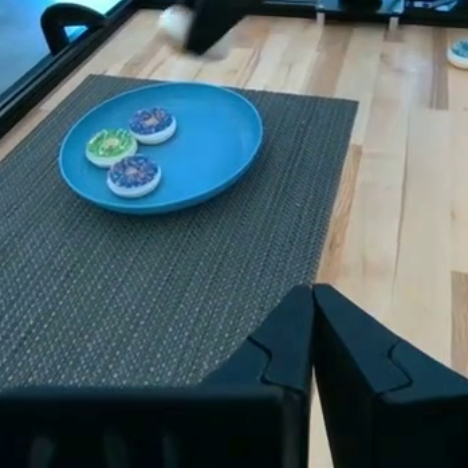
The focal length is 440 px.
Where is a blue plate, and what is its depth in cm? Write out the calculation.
Pixel: (208, 153)
Endpoints: (62, 175), (261, 121)
Span in the image = sqrt((261 - 62)^2 + (175 - 121)^2) = 206 px
Physical span: about 19.7 cm
Distance from the camera = focal length * physical span / span in the image = 440 * 19.7 / 206 = 42.1 cm
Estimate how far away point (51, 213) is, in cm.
40.0
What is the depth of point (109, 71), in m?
0.579
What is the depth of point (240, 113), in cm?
46.3
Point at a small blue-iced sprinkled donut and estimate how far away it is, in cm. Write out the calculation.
Pixel: (154, 121)
Endpoints: (130, 126), (176, 126)
Span in the image = 176 - 130 = 46 px
Physical span: about 4.8 cm
Distance from the camera = focal length * physical span / span in the image = 440 * 4.8 / 46 = 45.9 cm
